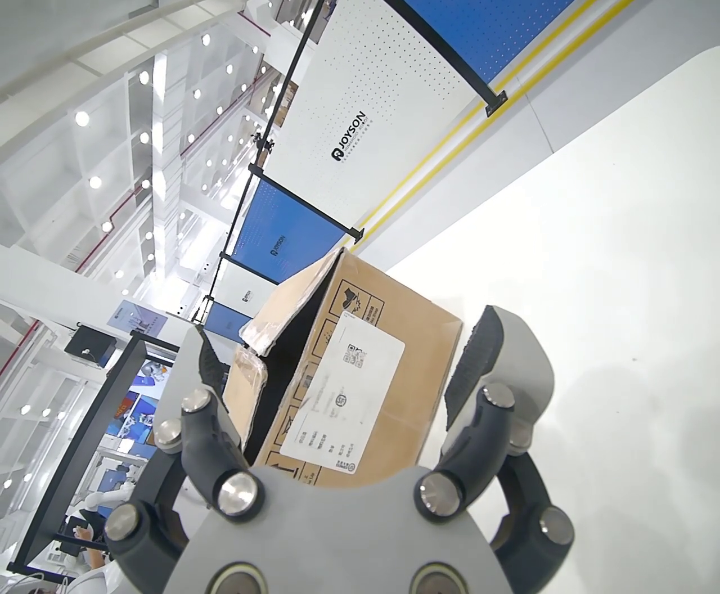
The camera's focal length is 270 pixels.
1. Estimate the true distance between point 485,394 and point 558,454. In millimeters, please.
170 mm
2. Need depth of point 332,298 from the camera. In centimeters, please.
23.9 cm
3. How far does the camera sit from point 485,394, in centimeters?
7.0 cm
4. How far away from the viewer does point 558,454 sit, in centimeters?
17.7 cm
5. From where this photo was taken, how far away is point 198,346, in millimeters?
99 mm
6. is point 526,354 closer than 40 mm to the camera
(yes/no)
no
